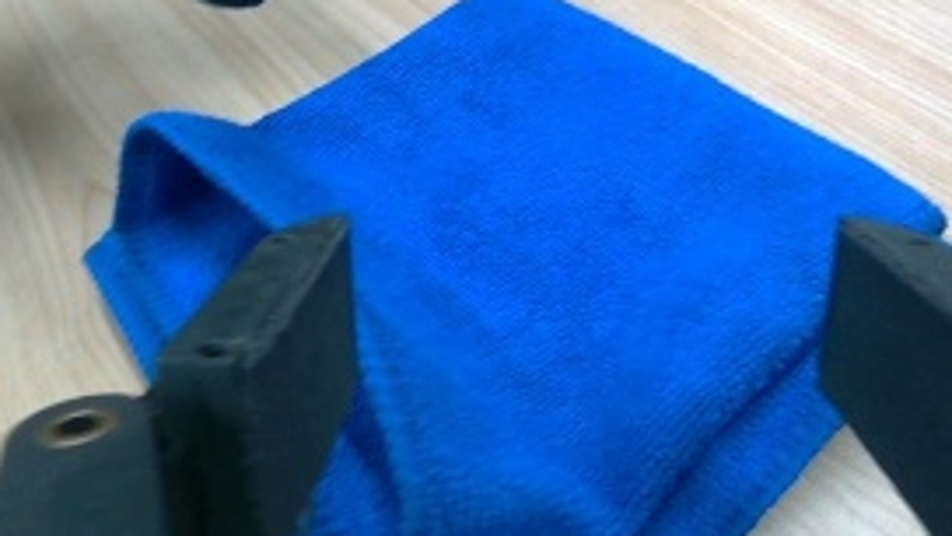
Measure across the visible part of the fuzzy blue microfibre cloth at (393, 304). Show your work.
Physical size ≈ 14.9 cm
Edge pixels: (124, 159), (768, 506)
Size in pixels = √((768 − 124)² + (506 − 159)²) = 732 px
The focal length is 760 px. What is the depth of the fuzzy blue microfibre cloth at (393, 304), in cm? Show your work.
Depth = focal length × physical size / size in pixels = 760 × 14.9 / 732 = 15.5 cm
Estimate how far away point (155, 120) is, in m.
0.156
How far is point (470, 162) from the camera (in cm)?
19.0
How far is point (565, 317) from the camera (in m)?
0.161
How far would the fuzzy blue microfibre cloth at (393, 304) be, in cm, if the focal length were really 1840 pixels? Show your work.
Depth = focal length × physical size / size in pixels = 1840 × 14.9 / 732 = 37.5 cm
